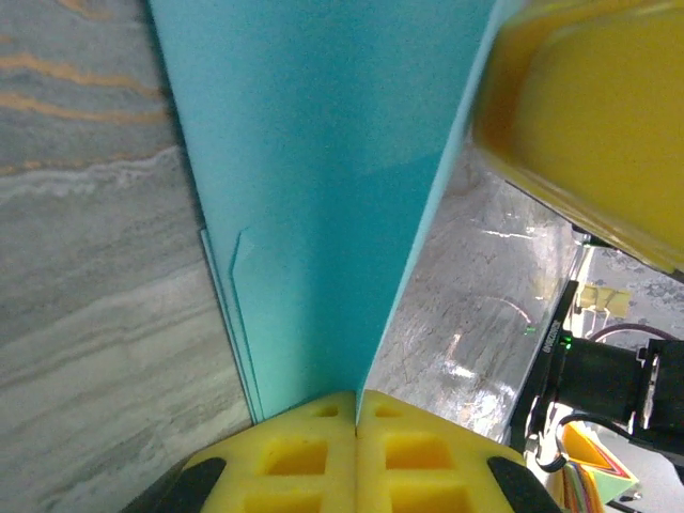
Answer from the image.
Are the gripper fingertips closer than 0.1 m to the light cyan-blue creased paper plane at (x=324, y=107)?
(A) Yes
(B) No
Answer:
A
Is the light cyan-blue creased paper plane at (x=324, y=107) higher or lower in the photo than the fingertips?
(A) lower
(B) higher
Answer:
B
